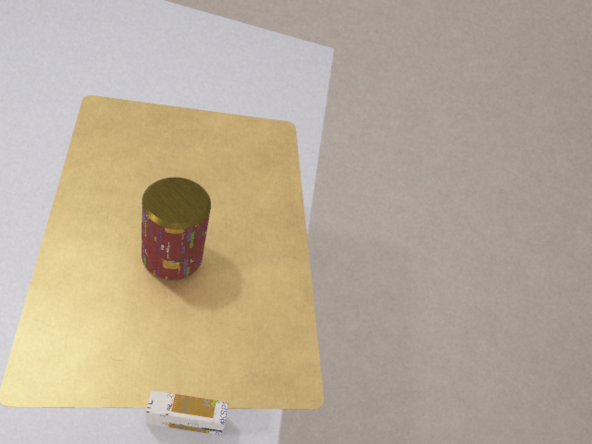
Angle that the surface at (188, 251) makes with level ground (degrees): 90
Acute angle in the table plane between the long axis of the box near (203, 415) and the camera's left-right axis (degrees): 5
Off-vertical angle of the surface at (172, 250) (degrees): 0
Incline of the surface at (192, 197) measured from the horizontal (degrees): 0
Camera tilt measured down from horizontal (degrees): 49
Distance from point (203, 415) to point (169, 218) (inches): 7.9
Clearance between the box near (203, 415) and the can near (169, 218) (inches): 5.8
